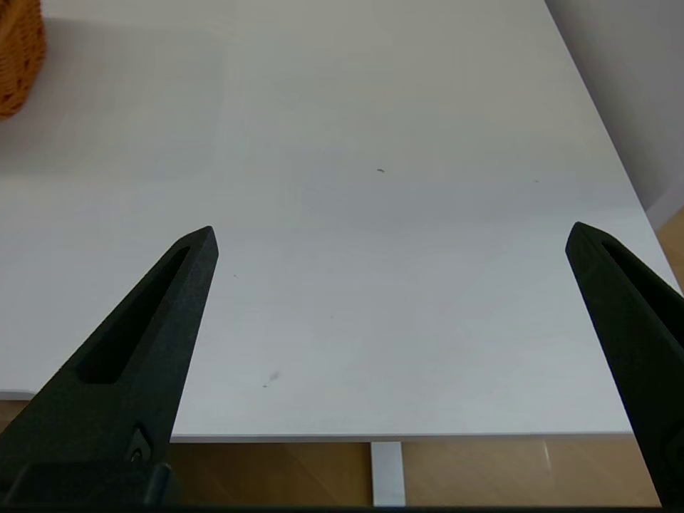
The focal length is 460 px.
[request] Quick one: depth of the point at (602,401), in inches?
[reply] 11.3 in, roughly.
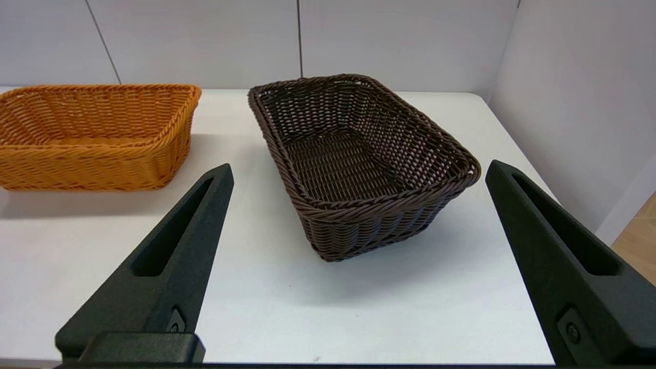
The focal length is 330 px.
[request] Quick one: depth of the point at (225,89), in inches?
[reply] 27.8 in, roughly.
